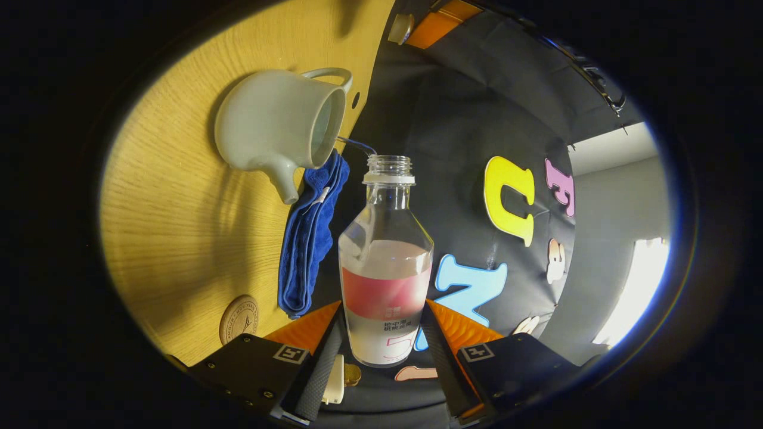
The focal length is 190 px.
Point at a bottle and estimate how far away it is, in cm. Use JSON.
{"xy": [385, 242], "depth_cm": 10.0}
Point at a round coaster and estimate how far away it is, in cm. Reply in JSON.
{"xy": [242, 313], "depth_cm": 15.6}
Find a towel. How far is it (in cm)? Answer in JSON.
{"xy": [308, 240], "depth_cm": 29.8}
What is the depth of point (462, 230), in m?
0.556
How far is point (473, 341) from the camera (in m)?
0.073
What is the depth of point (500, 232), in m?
0.588
